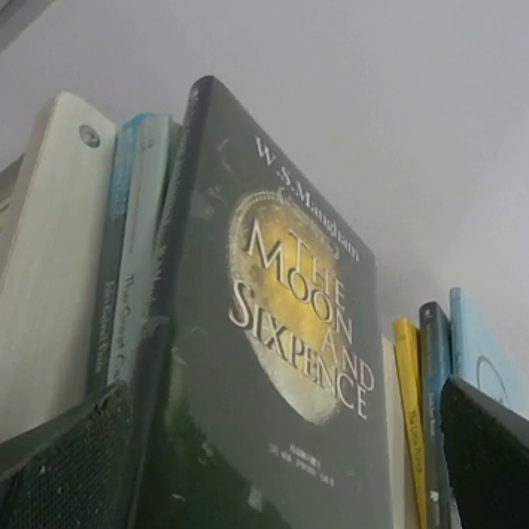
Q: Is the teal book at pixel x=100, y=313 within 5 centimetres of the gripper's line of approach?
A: no
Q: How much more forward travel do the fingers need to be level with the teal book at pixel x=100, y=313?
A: approximately 2.9 inches
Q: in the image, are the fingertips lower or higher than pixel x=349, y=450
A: higher
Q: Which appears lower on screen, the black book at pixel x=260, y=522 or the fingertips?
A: the black book at pixel x=260, y=522
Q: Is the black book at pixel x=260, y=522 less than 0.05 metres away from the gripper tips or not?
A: no
